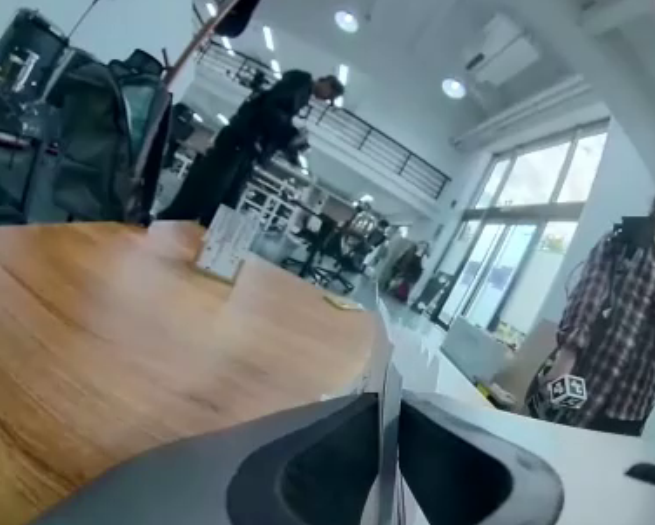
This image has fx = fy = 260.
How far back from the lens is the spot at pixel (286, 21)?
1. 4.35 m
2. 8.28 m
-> 1.
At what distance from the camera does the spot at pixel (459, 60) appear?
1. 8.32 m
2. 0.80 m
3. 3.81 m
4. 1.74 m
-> 3.
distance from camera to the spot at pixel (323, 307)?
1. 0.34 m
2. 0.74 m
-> 2.
